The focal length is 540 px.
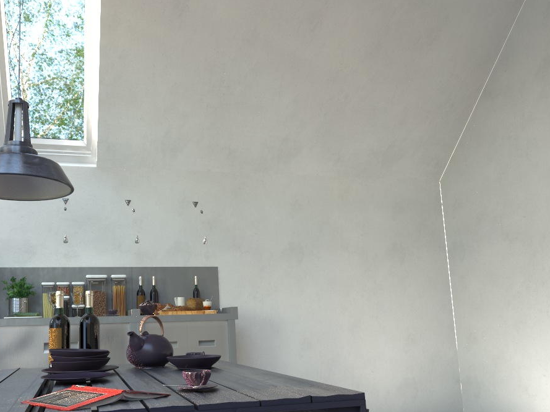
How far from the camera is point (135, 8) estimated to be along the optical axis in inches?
157

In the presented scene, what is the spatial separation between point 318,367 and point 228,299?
41.1 inches

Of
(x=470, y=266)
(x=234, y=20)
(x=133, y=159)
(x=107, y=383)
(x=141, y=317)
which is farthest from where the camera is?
(x=470, y=266)

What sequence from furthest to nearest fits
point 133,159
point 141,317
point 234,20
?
point 133,159 → point 234,20 → point 141,317

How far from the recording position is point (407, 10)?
4.65m

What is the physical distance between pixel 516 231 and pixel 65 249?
3836 mm

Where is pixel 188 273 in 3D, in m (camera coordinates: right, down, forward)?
(-0.77, 0.59, 4.69)

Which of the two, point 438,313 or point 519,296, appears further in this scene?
point 438,313

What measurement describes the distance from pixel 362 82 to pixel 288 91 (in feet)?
2.20

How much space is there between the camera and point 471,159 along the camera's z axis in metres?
5.42

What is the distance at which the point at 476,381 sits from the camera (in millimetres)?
5230

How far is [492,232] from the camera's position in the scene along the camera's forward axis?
5132mm

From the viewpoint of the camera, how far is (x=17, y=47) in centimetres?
405

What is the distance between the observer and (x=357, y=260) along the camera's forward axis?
5.31 meters

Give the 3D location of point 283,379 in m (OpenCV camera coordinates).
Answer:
(0.02, 0.56, 1.72)

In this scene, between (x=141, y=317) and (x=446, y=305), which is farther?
(x=446, y=305)

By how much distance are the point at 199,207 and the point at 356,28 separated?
1991 mm

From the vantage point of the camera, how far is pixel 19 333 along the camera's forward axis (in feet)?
11.9

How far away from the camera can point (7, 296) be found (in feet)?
13.5

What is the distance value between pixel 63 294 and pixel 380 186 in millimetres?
3881

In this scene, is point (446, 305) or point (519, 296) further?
point (446, 305)

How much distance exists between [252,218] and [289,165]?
63cm

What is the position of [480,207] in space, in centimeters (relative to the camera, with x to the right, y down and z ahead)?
(189, 2, 529)
